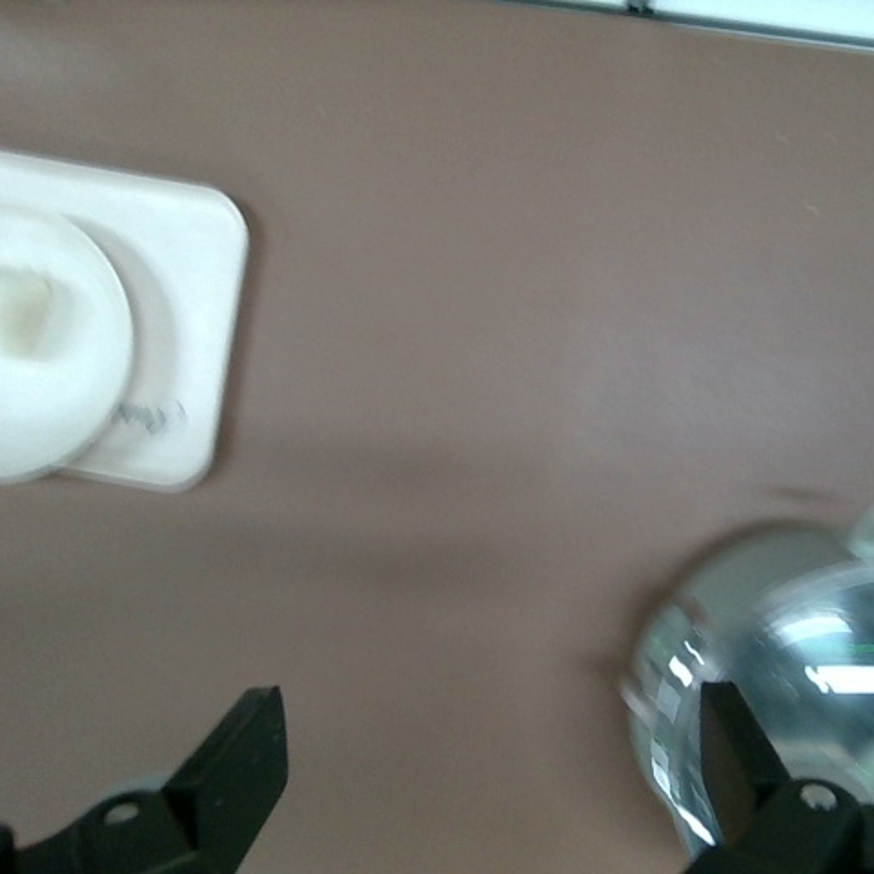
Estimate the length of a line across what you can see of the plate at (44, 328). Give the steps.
True span ≈ 19.4 cm
Edges: (43, 212), (43, 472)
Span in the image = 472 - 212 = 260 px
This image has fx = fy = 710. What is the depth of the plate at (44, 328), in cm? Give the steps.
Depth = focal length * true span / span in the image = 710 * 19.4 / 260 = 53.0 cm
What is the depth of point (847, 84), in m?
0.51
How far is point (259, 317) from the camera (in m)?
0.52
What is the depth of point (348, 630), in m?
0.53
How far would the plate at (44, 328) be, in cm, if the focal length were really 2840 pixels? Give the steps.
Depth = focal length * true span / span in the image = 2840 * 19.4 / 260 = 211.9 cm
